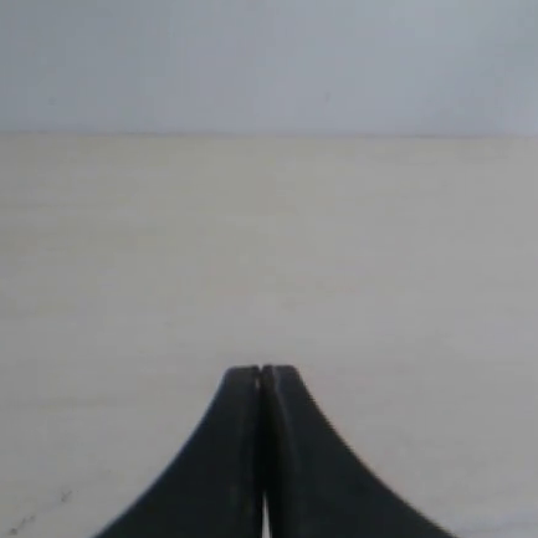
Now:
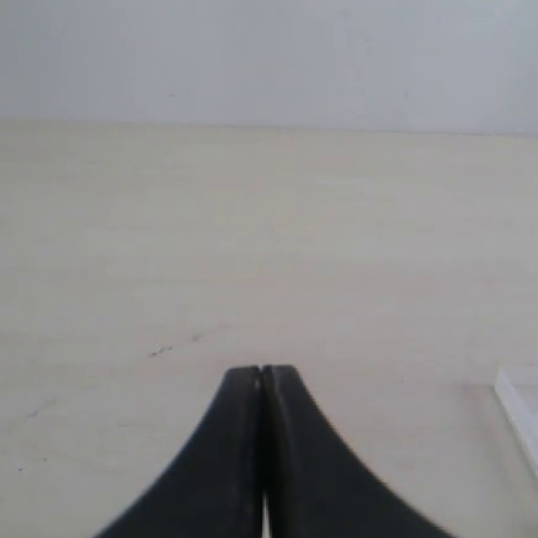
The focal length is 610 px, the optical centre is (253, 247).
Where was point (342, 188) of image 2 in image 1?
[253, 237]
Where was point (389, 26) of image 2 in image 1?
[306, 39]
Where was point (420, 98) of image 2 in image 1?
[342, 113]
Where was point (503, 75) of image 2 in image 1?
[431, 88]
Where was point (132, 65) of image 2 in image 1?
[4, 81]
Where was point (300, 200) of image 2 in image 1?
[204, 259]
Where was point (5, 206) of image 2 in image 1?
out of view
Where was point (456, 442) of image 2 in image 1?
out of view
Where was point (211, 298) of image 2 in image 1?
[93, 427]
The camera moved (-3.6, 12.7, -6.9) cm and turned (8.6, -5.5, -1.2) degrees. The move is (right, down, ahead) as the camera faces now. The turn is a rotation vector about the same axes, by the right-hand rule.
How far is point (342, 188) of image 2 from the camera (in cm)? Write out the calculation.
In image 1: (253, 237)
Lens distortion: small
With the camera's turn undone = (253, 237) rotated by (-8.6, 5.5, 1.2) degrees = (311, 330)
Shift in y = 330 - 188 = 142 px
Pixels from centre = 330 - 247 = 83 px
Depth = (focal length · move down - pixels from centre · move ahead) / shift = (610 · 12.7 - 83 · (-6.9)) / 142 = (7747 - (-572.7)) / 142 = 8319.7 / 142 = 58.6 cm
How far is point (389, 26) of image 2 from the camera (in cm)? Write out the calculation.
In image 1: (306, 39)
Lens distortion: small
With the camera's turn undone = (306, 39) rotated by (-8.6, 5.5, 1.2) degrees = (366, 137)
Shift in y = 137 - 26 = 111 px
Pixels from centre = 137 - 247 = -110 px
Depth = (focal length · move down - pixels from centre · move ahead) / shift = (610 · 12.7 - (-110) · (-6.9)) / 111 = (7747 - 759) / 111 = 6988 / 111 = 63.0 cm
